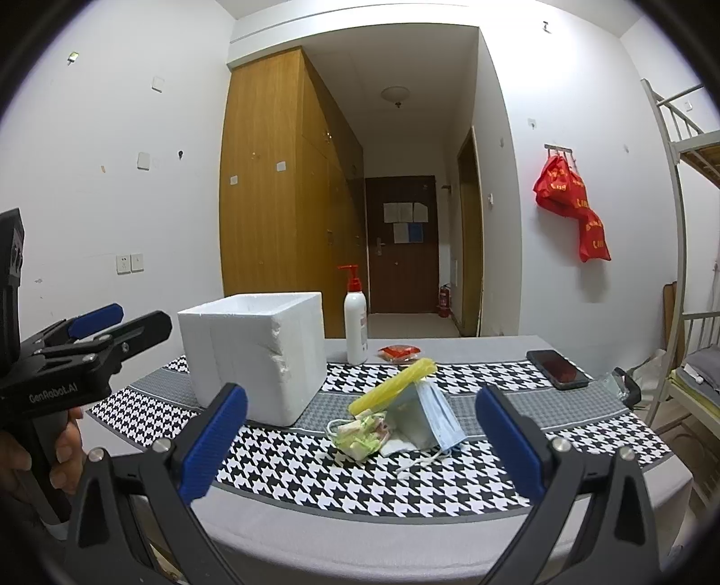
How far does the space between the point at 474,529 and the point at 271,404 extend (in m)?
0.285

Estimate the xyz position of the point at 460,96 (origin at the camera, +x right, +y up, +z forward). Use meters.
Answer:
(0.983, 2.071, 2.007)

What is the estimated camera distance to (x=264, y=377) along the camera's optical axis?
330 millimetres

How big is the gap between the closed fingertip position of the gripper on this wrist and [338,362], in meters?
0.455

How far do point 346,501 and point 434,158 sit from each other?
4.267 metres

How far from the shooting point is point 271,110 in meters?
1.429

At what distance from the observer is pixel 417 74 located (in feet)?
5.736

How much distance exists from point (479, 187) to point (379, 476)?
229.1cm

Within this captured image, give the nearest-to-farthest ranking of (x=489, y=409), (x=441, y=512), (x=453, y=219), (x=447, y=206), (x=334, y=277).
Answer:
(x=489, y=409), (x=441, y=512), (x=334, y=277), (x=453, y=219), (x=447, y=206)

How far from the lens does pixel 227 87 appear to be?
140.8 centimetres

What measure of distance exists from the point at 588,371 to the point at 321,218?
7.210 feet

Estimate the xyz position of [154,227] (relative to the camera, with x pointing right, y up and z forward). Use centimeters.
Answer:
(-107.2, 41.2, 109.5)

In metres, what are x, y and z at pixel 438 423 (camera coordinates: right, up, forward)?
(0.090, -0.135, 0.290)

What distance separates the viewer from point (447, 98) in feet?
6.933

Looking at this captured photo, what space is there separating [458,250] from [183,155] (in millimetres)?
2917

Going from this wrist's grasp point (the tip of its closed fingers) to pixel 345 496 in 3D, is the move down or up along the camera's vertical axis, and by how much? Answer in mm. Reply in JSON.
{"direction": "down", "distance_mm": 152}

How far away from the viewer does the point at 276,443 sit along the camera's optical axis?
1.017 ft

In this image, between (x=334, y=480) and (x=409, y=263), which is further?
(x=409, y=263)

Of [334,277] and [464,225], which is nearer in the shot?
[334,277]

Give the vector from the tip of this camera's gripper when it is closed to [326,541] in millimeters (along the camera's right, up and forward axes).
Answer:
(-31, -164, 42)

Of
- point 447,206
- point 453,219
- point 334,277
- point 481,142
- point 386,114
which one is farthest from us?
point 447,206

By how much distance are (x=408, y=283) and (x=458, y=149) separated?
2.078 metres

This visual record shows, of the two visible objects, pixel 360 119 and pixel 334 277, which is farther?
pixel 360 119

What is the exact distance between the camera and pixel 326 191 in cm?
209.3

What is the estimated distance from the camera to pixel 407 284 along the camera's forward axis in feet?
13.248

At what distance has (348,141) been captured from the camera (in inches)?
111.13

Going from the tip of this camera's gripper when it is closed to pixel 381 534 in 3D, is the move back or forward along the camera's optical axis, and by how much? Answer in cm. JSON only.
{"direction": "forward", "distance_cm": 4.8}
